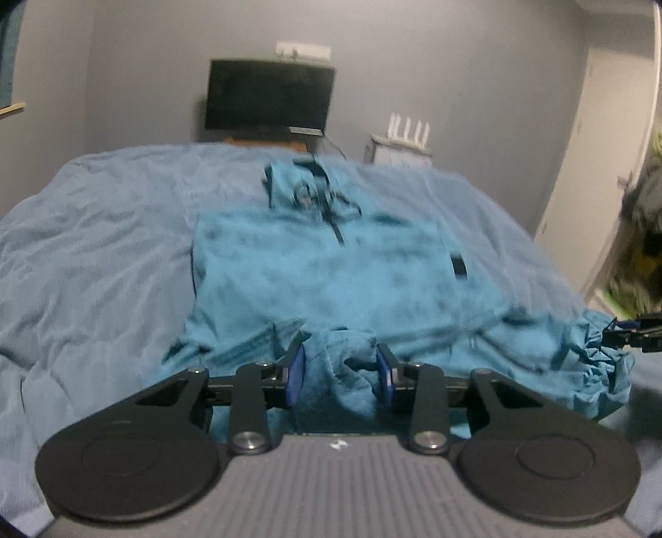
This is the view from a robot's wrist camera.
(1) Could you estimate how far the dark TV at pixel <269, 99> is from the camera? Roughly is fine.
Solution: 166cm
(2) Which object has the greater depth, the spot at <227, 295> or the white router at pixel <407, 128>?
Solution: The white router at pixel <407, 128>
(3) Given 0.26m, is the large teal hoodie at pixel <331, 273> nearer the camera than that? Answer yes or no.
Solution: No
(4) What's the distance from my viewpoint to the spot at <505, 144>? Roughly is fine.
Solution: 212cm
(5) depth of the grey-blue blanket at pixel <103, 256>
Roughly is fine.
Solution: 45cm
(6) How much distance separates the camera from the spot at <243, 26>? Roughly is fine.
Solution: 149cm
